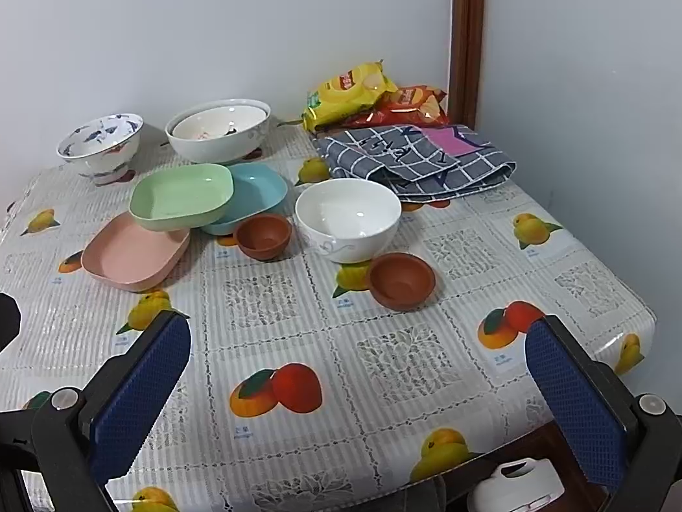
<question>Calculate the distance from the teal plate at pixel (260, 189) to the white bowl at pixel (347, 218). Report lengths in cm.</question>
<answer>approx. 16.2 cm</answer>
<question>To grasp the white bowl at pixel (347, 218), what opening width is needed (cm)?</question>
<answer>approx. 11.6 cm</answer>
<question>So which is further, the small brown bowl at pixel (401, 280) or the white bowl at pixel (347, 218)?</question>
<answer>the white bowl</answer>
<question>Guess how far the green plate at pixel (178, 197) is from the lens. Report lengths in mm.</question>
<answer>approx. 529 mm</answer>
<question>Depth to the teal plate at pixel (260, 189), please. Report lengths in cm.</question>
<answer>approx. 58.8 cm</answer>
